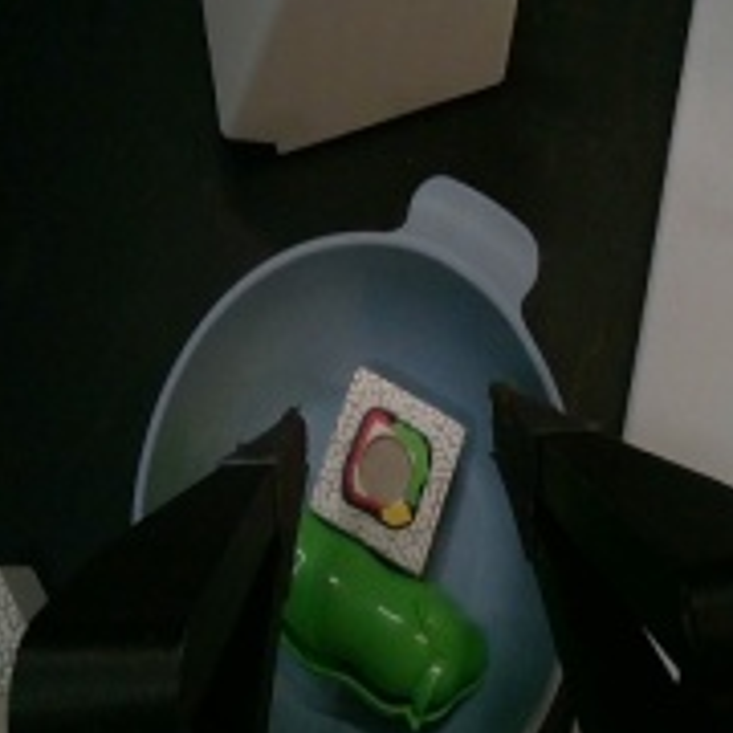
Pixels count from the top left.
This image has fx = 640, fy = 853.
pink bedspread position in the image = pink bedspread not found
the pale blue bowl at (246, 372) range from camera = 191 mm
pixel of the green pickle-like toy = (380, 625)
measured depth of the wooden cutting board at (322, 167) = not in the image
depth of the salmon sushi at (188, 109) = no salmon sushi visible
